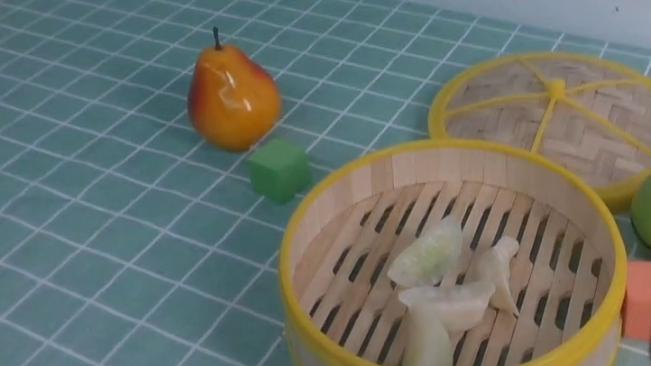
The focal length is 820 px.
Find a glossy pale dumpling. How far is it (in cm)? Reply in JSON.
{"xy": [424, 263], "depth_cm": 54.3}
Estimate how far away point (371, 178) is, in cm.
61.4
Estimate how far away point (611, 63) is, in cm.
76.9
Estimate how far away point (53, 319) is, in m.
0.584
